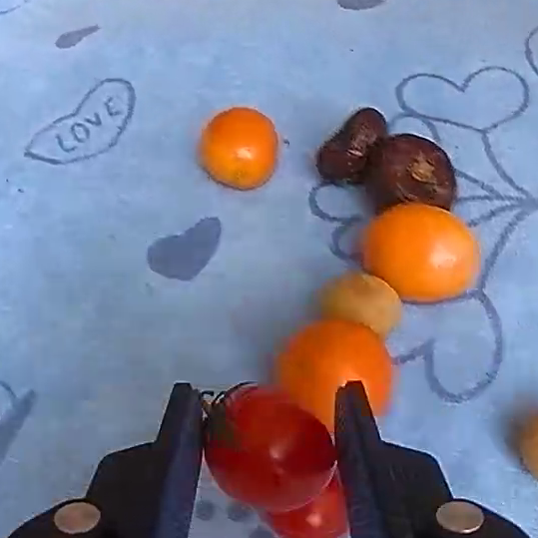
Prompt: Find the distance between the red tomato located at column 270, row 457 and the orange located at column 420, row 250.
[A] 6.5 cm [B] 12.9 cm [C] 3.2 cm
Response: B

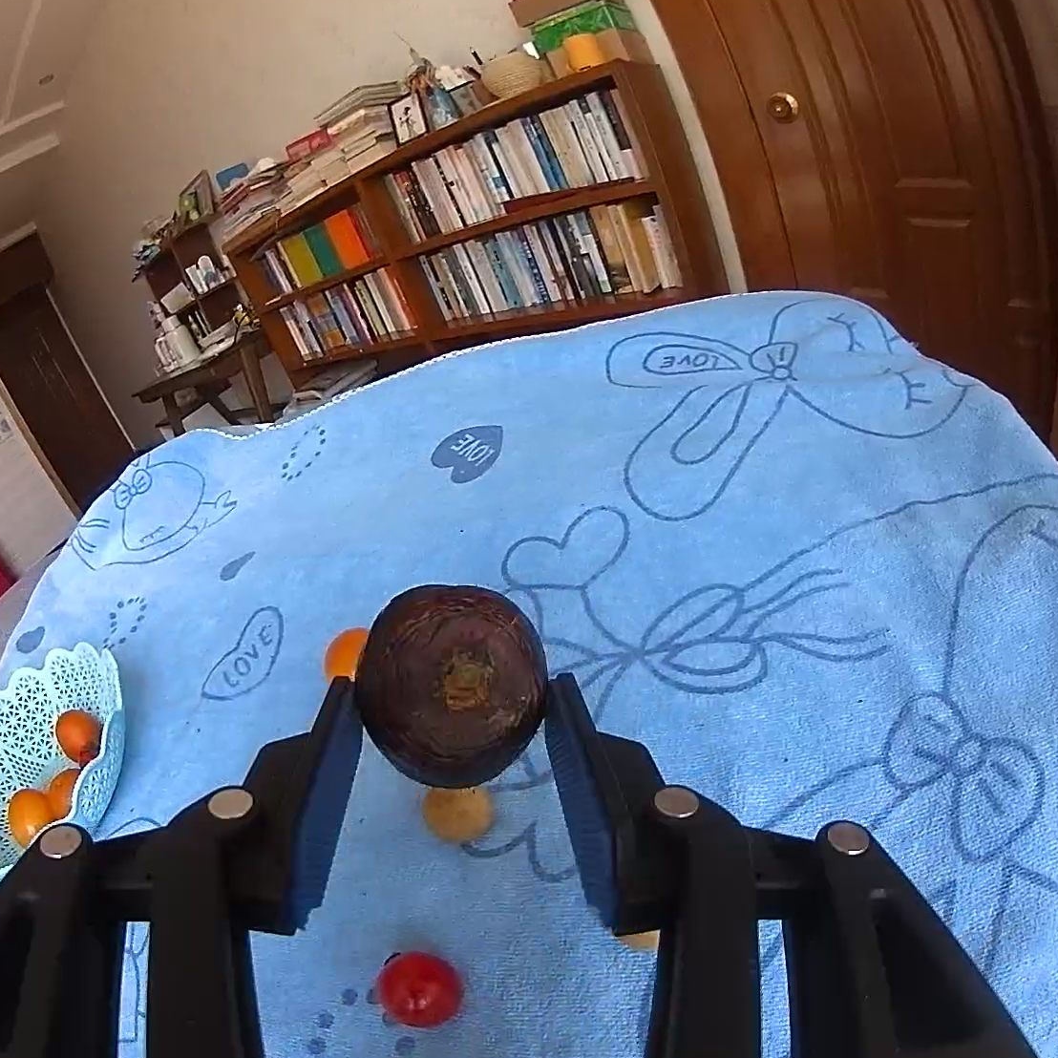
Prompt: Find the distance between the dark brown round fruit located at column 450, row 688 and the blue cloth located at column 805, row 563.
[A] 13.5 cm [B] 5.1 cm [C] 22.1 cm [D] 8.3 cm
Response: C

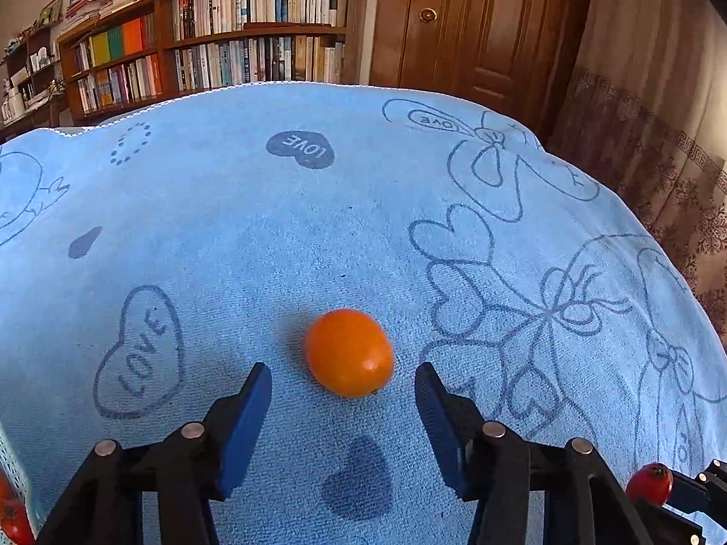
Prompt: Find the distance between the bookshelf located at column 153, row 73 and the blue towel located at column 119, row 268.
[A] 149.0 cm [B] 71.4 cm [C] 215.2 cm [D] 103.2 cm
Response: A

